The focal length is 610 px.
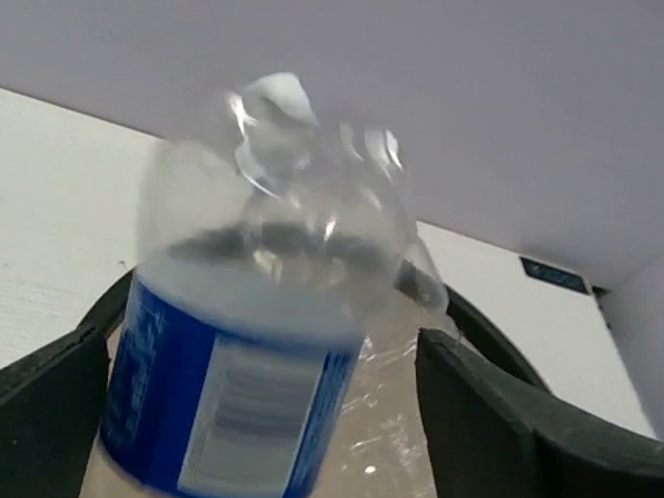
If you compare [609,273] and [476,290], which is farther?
[609,273]

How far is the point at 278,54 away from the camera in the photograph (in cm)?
54.7

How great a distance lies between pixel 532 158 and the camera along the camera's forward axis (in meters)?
0.669

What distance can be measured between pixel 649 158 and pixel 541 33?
0.726 ft

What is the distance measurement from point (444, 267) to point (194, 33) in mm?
360

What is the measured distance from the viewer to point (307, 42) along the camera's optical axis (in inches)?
21.31

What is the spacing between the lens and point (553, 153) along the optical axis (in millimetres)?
667

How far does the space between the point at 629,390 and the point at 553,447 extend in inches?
28.42

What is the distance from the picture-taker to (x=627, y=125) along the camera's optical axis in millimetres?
648

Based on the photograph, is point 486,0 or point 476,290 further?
point 476,290

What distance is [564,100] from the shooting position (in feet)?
2.026

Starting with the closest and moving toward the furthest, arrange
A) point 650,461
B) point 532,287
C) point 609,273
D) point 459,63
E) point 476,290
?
point 650,461, point 459,63, point 476,290, point 532,287, point 609,273

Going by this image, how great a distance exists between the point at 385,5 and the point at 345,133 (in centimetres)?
13.0

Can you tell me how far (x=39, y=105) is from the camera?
546 millimetres

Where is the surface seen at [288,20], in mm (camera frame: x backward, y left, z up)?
(-525, 38, 195)

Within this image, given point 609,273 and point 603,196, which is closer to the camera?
point 603,196

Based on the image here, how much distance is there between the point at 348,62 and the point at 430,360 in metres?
0.467

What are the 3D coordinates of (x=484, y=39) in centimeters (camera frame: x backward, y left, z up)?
(-55.9, -13.5, 18.7)

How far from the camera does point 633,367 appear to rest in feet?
2.625

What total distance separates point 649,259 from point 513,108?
34.3cm

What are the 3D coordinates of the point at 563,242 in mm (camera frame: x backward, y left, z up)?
(-776, -286, 7)

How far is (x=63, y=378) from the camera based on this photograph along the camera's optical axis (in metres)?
0.117

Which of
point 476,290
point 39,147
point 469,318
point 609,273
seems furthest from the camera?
point 609,273
